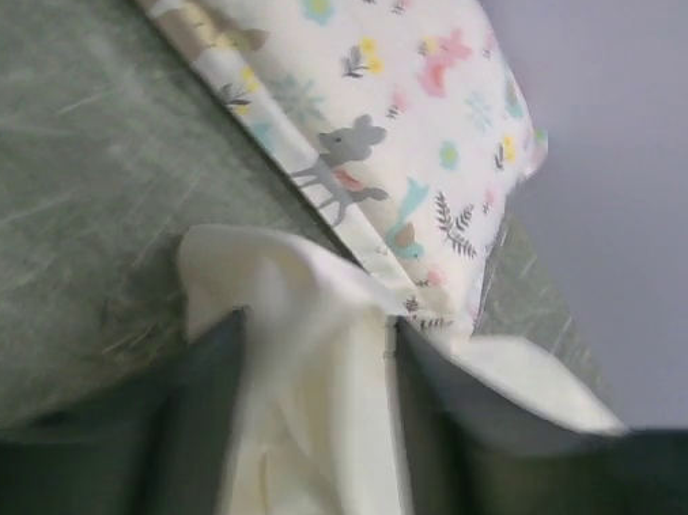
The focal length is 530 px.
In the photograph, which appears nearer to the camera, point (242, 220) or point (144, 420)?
point (144, 420)

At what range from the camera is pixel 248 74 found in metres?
0.362

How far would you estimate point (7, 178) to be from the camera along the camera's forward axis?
0.306 metres

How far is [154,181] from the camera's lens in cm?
36.9

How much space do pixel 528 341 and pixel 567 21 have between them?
0.420 metres

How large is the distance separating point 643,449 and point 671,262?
75.4 centimetres

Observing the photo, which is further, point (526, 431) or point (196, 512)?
point (196, 512)

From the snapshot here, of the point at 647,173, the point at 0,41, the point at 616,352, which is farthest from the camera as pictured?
the point at 616,352

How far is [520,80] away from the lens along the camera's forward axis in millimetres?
573

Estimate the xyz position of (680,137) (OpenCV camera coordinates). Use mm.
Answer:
(345, -123, 543)

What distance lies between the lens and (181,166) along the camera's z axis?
38.3cm

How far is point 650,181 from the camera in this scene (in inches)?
23.52

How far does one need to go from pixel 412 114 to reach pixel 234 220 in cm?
16.2

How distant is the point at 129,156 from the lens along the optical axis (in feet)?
1.169

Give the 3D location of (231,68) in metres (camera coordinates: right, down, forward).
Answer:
(-0.076, -0.128, 0.360)

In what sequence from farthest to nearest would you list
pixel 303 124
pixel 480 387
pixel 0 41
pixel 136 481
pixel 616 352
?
pixel 616 352 > pixel 303 124 > pixel 0 41 > pixel 480 387 > pixel 136 481

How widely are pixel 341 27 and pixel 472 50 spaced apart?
0.508 feet

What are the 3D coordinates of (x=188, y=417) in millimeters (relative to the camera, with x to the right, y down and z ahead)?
(-27, 27, 91)

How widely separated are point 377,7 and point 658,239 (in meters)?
0.478

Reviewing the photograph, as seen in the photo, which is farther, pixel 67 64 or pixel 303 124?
pixel 303 124

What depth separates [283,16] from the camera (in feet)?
1.123

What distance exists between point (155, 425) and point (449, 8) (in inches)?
17.94

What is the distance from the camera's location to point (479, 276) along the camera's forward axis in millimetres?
516
